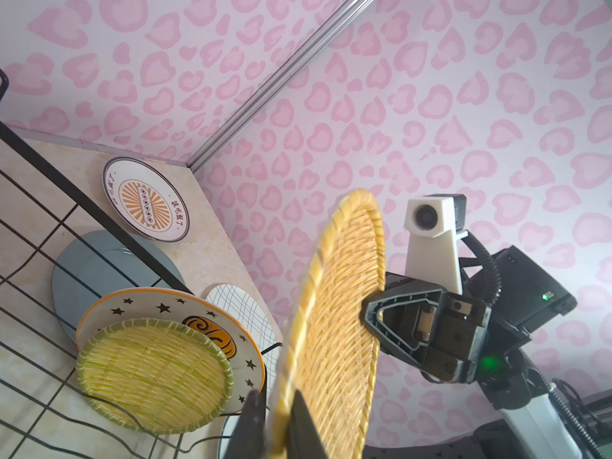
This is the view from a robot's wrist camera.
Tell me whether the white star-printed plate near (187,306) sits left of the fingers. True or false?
True.
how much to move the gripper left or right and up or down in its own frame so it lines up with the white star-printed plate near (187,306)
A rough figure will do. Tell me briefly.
You'd move 9cm left and 9cm down.
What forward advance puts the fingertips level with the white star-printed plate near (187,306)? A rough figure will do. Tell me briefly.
About 17cm, forward only.
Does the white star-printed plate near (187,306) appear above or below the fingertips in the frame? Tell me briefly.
In the frame, the white star-printed plate near (187,306) is above the fingertips.
